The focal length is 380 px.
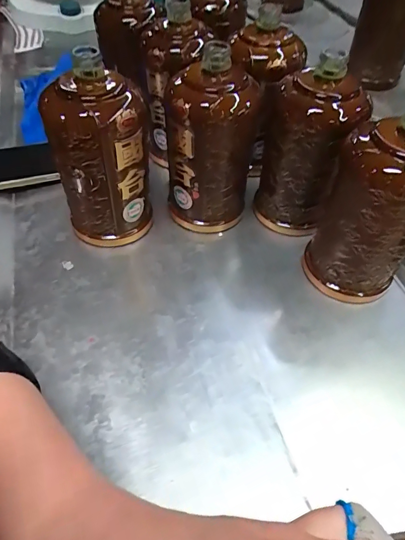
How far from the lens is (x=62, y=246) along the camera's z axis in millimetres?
414

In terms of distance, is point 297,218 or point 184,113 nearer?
point 184,113

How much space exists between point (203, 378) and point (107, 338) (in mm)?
95

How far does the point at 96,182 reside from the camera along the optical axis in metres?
0.356

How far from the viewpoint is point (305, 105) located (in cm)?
35.6

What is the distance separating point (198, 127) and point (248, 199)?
16.0 centimetres

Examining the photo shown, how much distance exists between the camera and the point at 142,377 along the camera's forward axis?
0.325 meters

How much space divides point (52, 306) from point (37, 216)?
0.138 m

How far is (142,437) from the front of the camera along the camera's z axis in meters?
0.298

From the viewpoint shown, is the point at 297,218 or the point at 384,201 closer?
the point at 384,201

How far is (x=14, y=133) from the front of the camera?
1.890 ft

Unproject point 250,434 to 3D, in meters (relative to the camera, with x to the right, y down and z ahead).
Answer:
(0.038, 0.129, 0.301)

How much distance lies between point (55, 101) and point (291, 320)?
291 millimetres

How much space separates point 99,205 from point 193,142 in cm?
11.1

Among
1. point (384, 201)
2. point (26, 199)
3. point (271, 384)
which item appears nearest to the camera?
point (384, 201)

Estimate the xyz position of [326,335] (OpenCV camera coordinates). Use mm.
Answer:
(117, 62, 363)

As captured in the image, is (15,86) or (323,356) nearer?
(323,356)

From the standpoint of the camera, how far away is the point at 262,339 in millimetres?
355

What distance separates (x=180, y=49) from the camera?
1.323 feet

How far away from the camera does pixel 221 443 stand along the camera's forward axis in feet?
0.978

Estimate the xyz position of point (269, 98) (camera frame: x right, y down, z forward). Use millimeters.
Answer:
(71, -183, 409)

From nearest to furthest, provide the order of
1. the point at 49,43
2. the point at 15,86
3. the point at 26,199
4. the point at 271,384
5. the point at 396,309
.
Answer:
the point at 271,384 < the point at 396,309 < the point at 26,199 < the point at 15,86 < the point at 49,43

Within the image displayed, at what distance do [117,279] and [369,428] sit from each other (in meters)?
0.268
